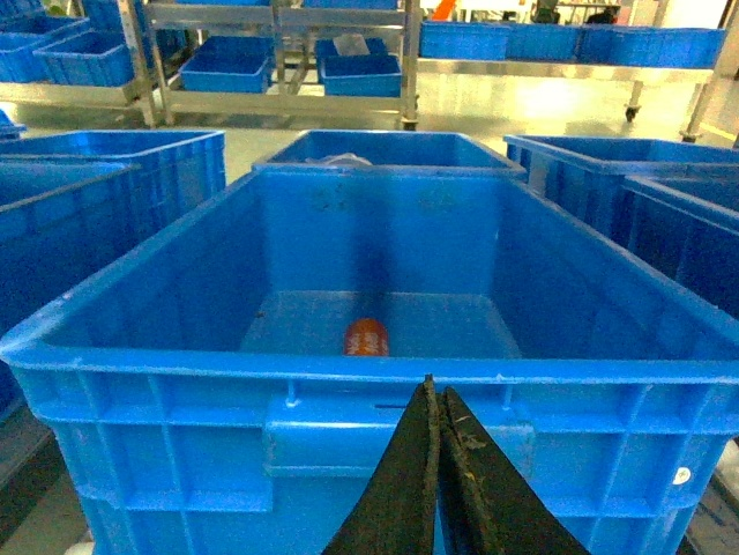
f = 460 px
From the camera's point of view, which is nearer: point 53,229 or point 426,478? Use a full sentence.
Weighing point 53,229 against point 426,478 for camera distance, the nearer is point 426,478.
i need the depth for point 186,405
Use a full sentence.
From the lens, point 186,405 is about 18.4 cm away.
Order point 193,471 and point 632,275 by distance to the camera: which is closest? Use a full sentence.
The nearer to the camera, of point 193,471 and point 632,275, is point 193,471.
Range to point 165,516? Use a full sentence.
The estimated depth of point 165,516 from the camera is 21.1 cm.
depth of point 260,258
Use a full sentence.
The scene depth at point 260,258 is 56.2 cm.
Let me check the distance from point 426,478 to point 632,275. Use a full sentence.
The 3D distance between point 426,478 and point 632,275 comes to 26.7 cm.
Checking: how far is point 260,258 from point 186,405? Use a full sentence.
The real-world distance between point 260,258 and point 186,405 is approximately 39.3 cm.
